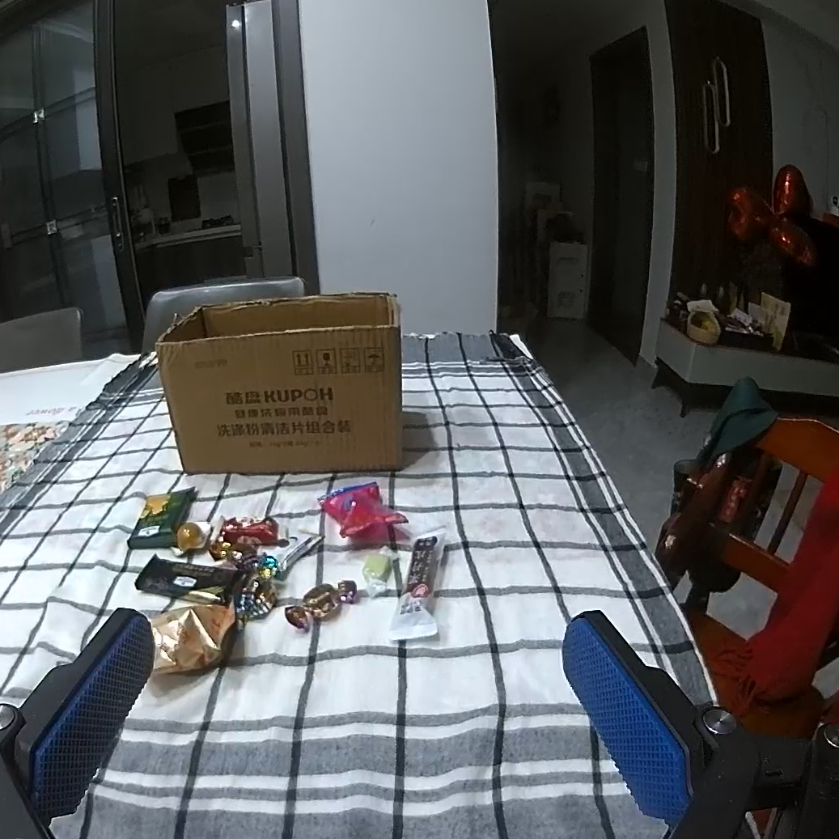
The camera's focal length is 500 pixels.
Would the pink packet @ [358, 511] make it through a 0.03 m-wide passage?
no
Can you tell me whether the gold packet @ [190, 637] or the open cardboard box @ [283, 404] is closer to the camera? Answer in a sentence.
Between the gold packet @ [190, 637] and the open cardboard box @ [283, 404], the one more in the foreground is the gold packet.
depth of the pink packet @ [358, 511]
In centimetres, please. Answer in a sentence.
The z-distance from the camera to the pink packet @ [358, 511] is 41 cm.
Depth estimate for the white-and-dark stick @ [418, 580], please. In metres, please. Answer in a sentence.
The range from the camera to the white-and-dark stick @ [418, 580] is 0.35 m.
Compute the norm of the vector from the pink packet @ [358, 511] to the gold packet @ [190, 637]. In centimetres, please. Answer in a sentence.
In the real scene, the pink packet @ [358, 511] and the gold packet @ [190, 637] are separated by 17 cm, point to point.
